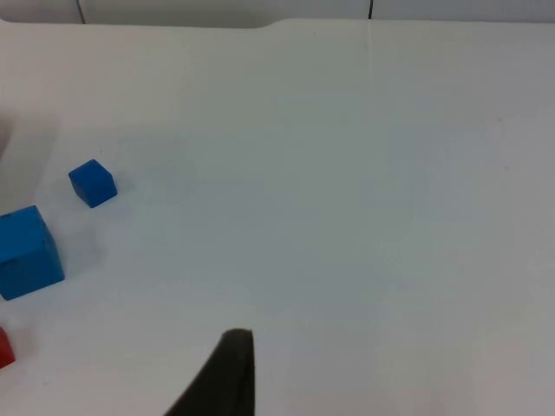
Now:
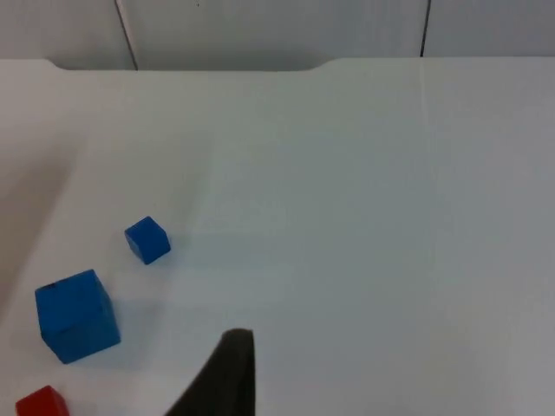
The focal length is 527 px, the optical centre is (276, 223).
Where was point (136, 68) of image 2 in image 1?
[84, 20]
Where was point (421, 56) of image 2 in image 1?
[369, 18]
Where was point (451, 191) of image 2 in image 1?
[393, 143]
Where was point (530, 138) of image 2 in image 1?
[468, 96]
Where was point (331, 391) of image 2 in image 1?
[274, 322]
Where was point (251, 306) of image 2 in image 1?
[197, 246]
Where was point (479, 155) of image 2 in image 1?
[420, 111]
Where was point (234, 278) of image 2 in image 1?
[181, 221]
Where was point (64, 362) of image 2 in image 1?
[6, 298]
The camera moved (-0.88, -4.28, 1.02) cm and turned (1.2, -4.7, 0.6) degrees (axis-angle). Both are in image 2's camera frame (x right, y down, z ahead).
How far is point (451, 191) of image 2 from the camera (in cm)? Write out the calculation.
Same point in image 1: (393, 143)
Lens distortion: small
Without the rotation = (393, 143) rotated by (-1.2, 4.7, -0.6) degrees = (438, 151)
Disparity in y = 151 - 191 = -40 px
Pixels from centre = 151 - 223 = -72 px
Depth = (focal length * move down - pixels from centre * move ahead) / disparity = (527 * (-4.28) - (-72) * 1.02) / (-40) = (-2255.56 - (-73.44)) / (-40) = -2182.12 / (-40) = 54.6 cm
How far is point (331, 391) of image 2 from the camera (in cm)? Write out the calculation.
Same point in image 1: (274, 322)
Lens distortion: small
Without the rotation = (274, 322) rotated by (-1.2, 4.7, -0.6) degrees = (319, 334)
Disparity in y = 334 - 391 = -57 px
Pixels from centre = 334 - 223 = 111 px
Depth = (focal length * move down - pixels from centre * move ahead) / disparity = (527 * (-4.28) - 111 * 1.02) / (-57) = (-2255.56 - 113.22) / (-57) = -2368.78 / (-57) = 41.6 cm
